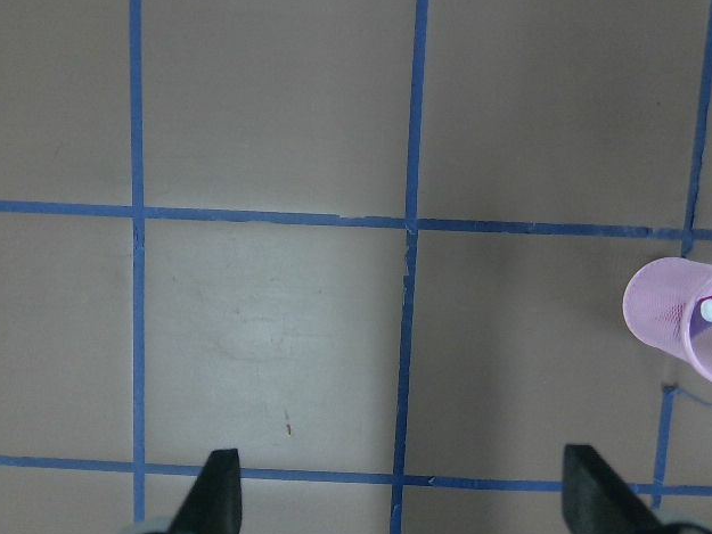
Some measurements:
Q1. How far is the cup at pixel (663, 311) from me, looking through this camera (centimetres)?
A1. approx. 40.3 centimetres

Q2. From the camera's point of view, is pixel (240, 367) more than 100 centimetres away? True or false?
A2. false

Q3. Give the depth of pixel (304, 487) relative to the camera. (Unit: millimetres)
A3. approx. 495 millimetres

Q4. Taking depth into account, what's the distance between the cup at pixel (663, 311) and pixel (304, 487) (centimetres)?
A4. approx. 34.4 centimetres

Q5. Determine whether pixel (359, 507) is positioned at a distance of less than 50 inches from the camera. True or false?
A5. true

